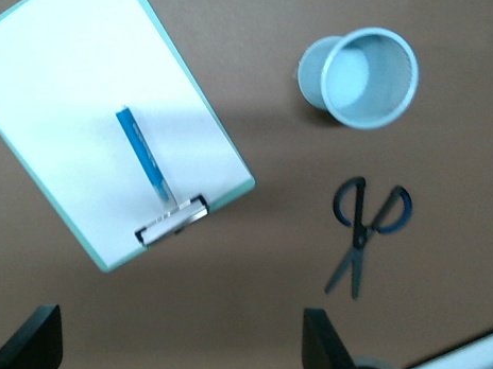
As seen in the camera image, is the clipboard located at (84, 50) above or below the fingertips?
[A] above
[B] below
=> A
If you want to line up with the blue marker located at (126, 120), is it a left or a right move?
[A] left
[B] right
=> A
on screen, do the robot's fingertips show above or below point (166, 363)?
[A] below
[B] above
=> B
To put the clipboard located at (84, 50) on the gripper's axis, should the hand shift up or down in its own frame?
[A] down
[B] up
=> B
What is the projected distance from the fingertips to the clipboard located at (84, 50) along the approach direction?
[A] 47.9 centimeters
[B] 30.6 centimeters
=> B
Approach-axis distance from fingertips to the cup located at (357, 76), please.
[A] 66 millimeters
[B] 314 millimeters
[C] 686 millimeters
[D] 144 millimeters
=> B
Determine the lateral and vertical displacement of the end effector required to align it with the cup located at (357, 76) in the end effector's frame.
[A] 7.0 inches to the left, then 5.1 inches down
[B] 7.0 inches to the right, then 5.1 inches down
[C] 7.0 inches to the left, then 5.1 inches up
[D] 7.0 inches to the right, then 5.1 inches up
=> D
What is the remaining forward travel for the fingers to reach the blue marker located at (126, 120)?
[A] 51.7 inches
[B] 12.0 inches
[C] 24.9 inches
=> B
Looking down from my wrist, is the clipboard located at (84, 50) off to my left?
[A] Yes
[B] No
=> A
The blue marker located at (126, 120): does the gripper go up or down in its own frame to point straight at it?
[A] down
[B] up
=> B
